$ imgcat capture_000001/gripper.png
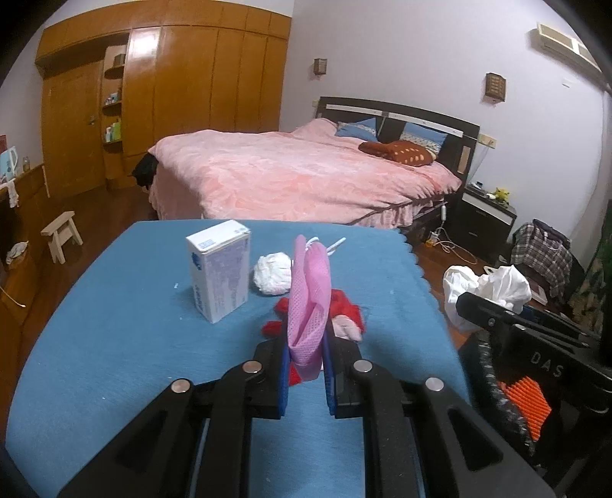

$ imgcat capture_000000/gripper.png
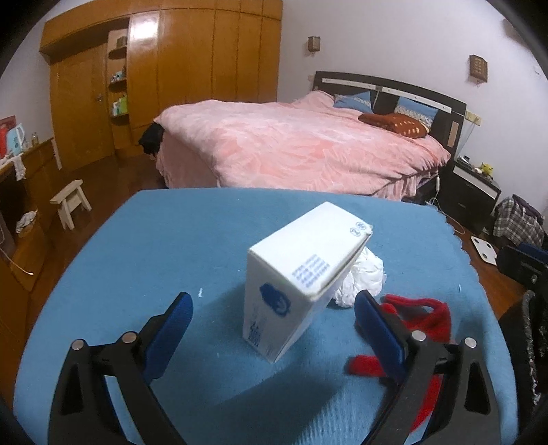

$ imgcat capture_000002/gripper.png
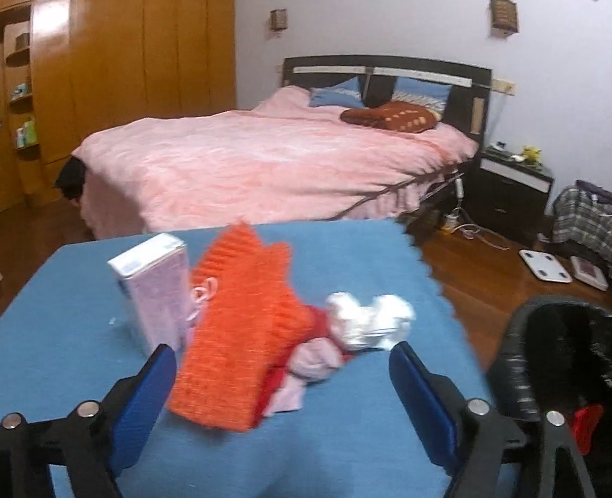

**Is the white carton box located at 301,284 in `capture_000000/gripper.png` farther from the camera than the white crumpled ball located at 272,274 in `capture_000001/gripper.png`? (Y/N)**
N

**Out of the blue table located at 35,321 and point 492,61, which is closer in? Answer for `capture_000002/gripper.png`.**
the blue table located at 35,321

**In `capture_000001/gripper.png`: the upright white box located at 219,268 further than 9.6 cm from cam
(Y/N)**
Y

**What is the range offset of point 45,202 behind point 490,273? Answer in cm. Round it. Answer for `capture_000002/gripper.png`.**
84 cm

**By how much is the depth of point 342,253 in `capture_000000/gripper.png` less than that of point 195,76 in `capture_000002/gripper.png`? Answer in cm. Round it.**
267 cm

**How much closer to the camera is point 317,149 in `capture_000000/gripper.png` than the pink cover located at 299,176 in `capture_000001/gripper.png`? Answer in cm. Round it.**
17 cm

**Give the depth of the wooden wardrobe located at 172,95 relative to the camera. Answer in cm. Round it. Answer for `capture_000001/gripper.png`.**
191 cm

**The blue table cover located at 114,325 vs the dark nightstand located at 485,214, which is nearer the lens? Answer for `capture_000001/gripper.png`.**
the blue table cover

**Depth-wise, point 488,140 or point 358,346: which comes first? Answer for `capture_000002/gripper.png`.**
point 358,346

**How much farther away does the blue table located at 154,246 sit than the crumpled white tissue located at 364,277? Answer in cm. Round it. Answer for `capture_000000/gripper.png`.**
6 cm

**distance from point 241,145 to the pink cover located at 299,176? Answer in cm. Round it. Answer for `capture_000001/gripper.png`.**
74 cm

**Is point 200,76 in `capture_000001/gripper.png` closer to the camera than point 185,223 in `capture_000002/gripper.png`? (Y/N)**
N

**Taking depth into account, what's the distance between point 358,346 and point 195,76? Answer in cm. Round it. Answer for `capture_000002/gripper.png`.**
341 cm

